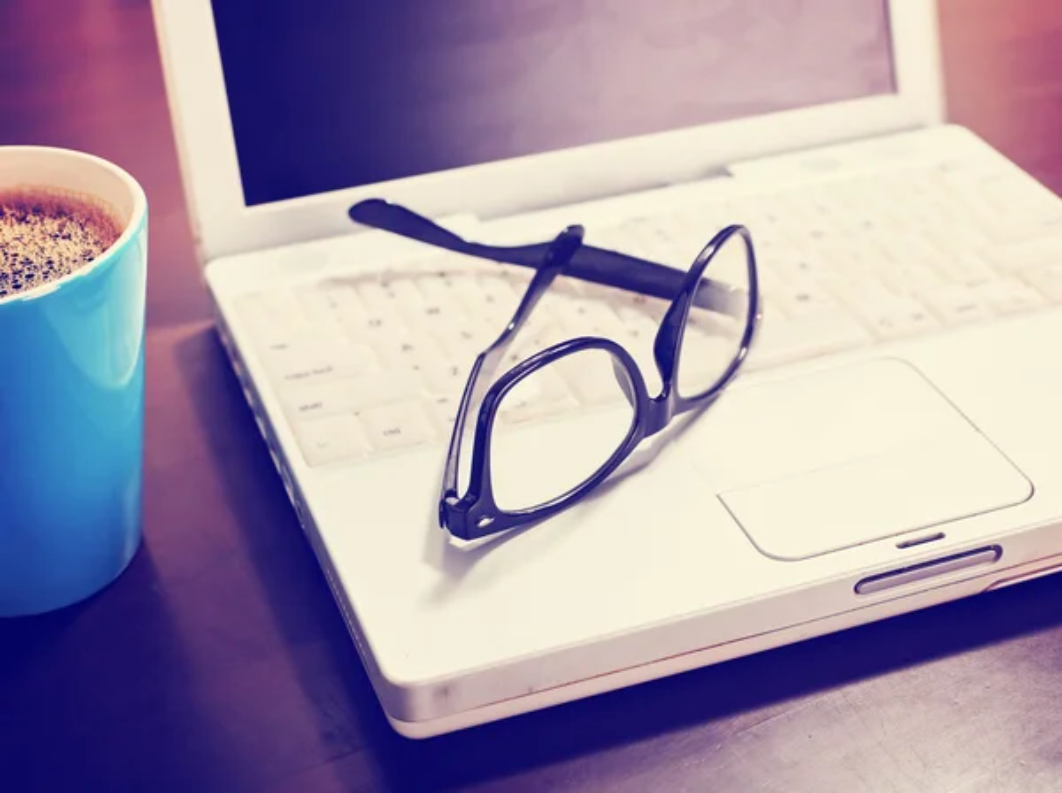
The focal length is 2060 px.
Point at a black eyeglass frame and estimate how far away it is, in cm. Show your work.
Location: (627, 370)
Edges: (446, 455), (754, 250)
Size in pixels = sqrt((754 - 446)**2 + (455 - 250)**2) = 370 px
True size ~ 10.2 cm
Depth = focal length * true size / size in pixels = 2060 * 10.2 / 370 = 56.8 cm
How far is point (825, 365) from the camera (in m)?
0.609
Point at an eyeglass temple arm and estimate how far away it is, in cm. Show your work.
Location: (535, 255)
Edges: (347, 213), (744, 301)
Size in pixels = sqrt((744 - 347)**2 + (301 - 213)**2) = 407 px
True size ~ 12.7 cm
Depth = focal length * true size / size in pixels = 2060 * 12.7 / 407 = 64.3 cm
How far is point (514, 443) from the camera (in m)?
0.579
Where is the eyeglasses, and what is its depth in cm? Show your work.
Location: (586, 361)
Edges: (445, 468), (753, 252)
Size in pixels = sqrt((753 - 445)**2 + (468 - 252)**2) = 376 px
True size ~ 10.7 cm
Depth = focal length * true size / size in pixels = 2060 * 10.7 / 376 = 58.6 cm
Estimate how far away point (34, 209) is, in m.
0.560
